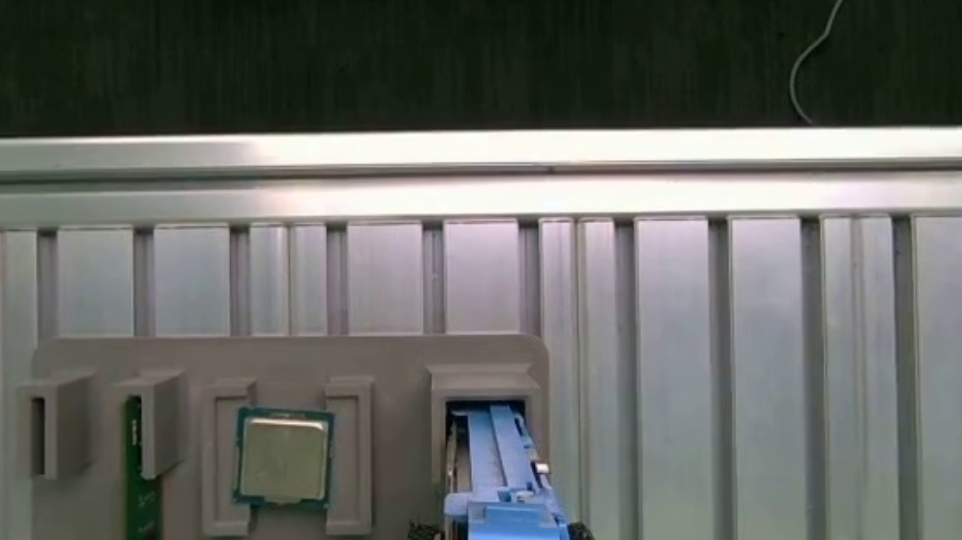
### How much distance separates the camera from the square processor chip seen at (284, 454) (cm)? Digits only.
25.8

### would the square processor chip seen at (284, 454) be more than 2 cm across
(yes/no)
yes

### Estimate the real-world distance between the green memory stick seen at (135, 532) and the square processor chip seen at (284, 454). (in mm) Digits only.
60

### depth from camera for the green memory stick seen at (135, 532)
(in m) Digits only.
0.249

